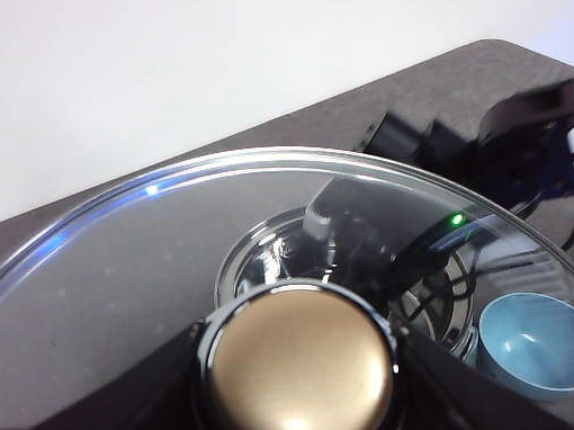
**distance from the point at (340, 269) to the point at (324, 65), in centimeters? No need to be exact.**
83

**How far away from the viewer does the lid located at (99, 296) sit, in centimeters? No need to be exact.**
18

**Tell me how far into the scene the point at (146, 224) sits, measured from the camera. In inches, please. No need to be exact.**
8

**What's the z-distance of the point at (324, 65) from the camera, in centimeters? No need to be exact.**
100

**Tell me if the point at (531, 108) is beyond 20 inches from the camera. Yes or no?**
no

